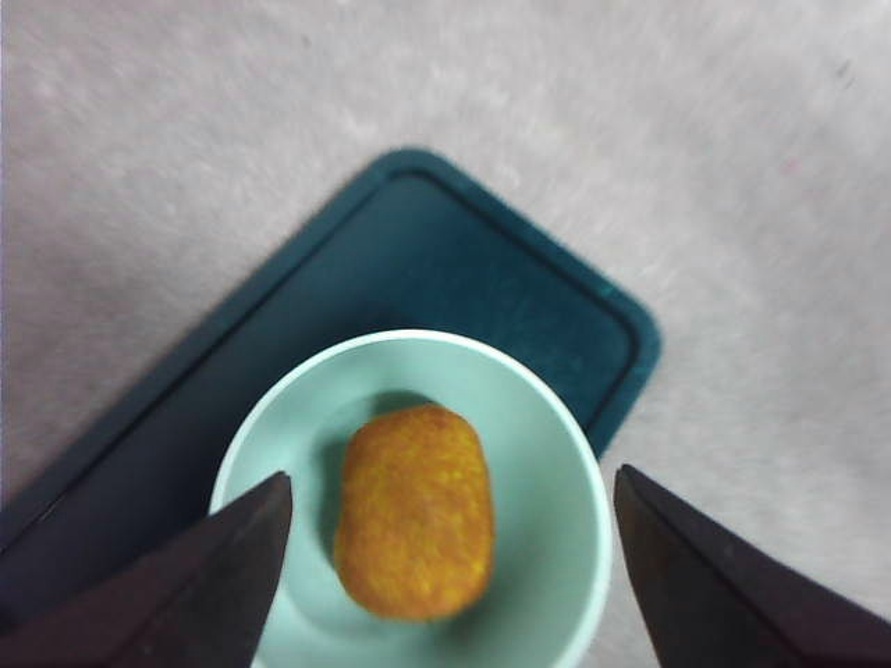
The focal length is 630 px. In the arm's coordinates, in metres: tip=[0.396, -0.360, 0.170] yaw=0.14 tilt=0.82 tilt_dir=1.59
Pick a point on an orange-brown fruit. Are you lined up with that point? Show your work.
Orange-brown fruit: at (415, 529)
Spot straight below the gripper: (426, 545)
Error right in the picture ≈ -0.004 m
Error up in the picture ≈ 0.005 m
Picture right, in the arm's axes = (cos(yaw), sin(yaw)) = (cos(0.14), sin(0.14)) = (0.990, 0.140)
Picture up, in the arm's axes = (-sin(yaw), cos(yaw)) = (-0.140, 0.990)
Move = error right × picture right + error up × picture up = -0.004 × (0.990, 0.140) + 0.005 × (-0.140, 0.990) = (-0.005, 0.004) m
Target = tip + move = (0.396, -0.360) + (-0.005, 0.004) = (0.391, -0.356) m
Distance to move = √((-0.005)² + 0.004²) = 0.006 m
Lined up (within 0.02 m)? 0.006 < 0.02, so yes
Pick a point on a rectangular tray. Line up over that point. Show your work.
Rectangular tray: at (412, 247)
Spot straight below the gripper: (426, 545)
Error right in the picture ≈ -0.006 m
Error up in the picture ≈ 0.137 m
Picture right, in the arm's axes = (cos(yaw), sin(yaw)) = (cos(0.14), sin(0.14)) = (0.990, 0.140)
Picture up, in the arm's axes = (-sin(yaw), cos(yaw)) = (-0.140, 0.990)
Move = error right × picture right + error up × picture up = -0.006 × (0.990, 0.140) + 0.137 × (-0.140, 0.990) = (-0.025, 0.135) m
Target = tip + move = (0.396, -0.360) + (-0.025, 0.135) = (0.371, -0.225) m
Distance to move = √((-0.025)² + 0.135²) = 0.137 m
Already lined up (within 0.02 m)? 0.137 ≥ 0.02, so no
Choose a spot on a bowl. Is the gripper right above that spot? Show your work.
Bowl: at (536, 615)
Spot straight below the gripper: (426, 545)
Error right in the picture ≈ 0.038 m
Error up in the picture ≈ -0.019 m
Picture right, in the arm's axes = (cos(yaw), sin(yaw)) = (cos(0.14), sin(0.14)) = (0.990, 0.140)
Picture up, in the arm's axes = (-sin(yaw), cos(yaw)) = (-0.140, 0.990)
Move = error right × picture right + error up × picture up = 0.038 × (0.990, 0.140) + (-0.019) × (-0.140, 0.990) = (0.040, -0.013) m
Target = tip + move = (0.396, -0.360) + (0.040, -0.013) = (0.436, -0.373) m
Distance to move = √(0.040² + (-0.013)²) = 0.042 m
Lined up (within 0.02 m)? 0.042 ≥ 0.02, so no
